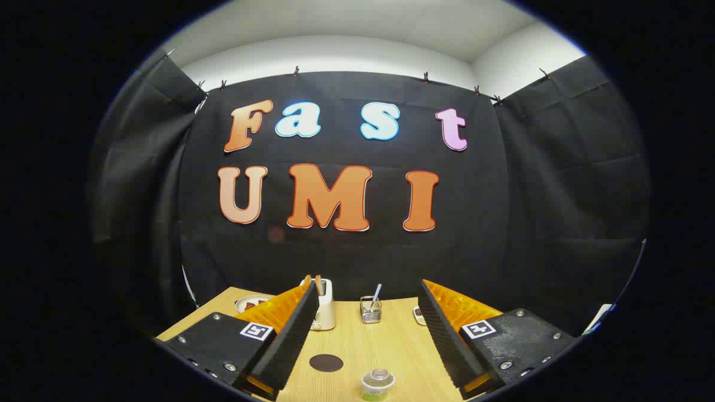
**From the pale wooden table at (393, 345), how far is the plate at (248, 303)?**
623mm.

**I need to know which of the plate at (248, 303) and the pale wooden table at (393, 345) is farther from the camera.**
The plate.

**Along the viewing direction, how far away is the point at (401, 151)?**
854mm.

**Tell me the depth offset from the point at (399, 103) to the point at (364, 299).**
-181mm.

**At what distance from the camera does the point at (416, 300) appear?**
777mm.

